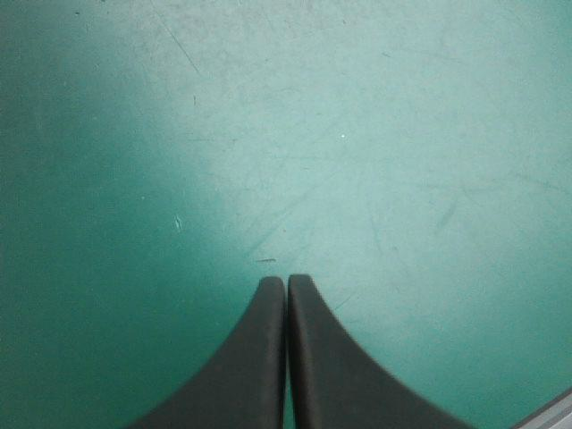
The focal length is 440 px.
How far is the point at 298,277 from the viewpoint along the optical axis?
0.114 metres

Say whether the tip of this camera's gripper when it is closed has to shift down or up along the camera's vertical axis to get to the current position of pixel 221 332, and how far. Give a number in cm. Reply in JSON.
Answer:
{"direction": "down", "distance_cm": 3.7}

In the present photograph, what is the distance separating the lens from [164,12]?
25.2 centimetres

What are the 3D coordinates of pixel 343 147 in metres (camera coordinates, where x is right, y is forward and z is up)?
(0.033, 0.239, 0.025)

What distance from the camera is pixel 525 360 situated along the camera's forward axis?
8.56 inches

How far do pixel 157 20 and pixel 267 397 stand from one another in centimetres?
23.5

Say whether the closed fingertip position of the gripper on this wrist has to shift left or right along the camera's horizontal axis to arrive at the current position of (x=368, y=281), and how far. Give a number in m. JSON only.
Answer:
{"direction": "right", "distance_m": 0.042}

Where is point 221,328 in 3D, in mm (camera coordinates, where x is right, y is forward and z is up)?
(-30, 218, -67)

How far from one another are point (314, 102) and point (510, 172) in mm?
111

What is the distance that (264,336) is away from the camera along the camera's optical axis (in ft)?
0.281

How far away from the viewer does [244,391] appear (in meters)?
0.067

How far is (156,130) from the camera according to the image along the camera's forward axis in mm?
239

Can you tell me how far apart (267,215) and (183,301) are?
0.060 meters

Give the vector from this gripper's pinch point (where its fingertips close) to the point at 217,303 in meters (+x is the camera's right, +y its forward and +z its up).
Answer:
(-0.034, 0.100, -0.024)

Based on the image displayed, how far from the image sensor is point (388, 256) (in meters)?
0.227

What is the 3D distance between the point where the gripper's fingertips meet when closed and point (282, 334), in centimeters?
2.7

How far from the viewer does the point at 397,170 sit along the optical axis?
0.776ft

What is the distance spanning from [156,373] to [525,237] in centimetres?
19.6

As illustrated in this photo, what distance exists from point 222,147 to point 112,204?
0.064 metres

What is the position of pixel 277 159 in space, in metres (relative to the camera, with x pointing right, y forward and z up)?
(-0.003, 0.236, 0.018)

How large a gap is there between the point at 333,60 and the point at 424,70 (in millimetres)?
51

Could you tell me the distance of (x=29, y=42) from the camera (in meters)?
0.247
